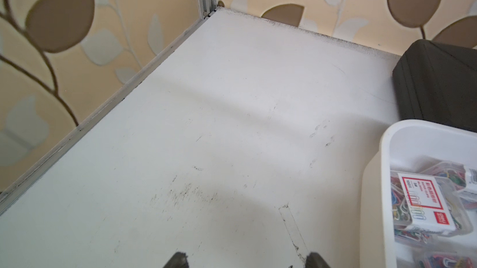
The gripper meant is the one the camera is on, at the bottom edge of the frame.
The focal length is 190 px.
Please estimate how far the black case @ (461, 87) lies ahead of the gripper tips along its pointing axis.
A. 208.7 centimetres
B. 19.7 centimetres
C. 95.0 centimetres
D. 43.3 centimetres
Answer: B
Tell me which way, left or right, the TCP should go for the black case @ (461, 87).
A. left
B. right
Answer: B
